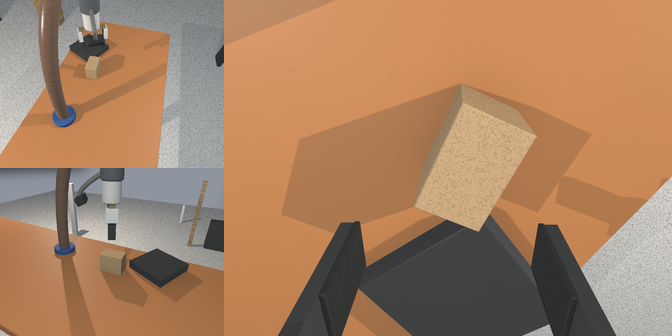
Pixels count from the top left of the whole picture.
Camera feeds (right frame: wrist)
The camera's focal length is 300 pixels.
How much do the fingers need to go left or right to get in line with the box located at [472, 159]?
Right: 0.6 inches.
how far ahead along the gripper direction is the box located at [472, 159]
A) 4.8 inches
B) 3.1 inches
B)
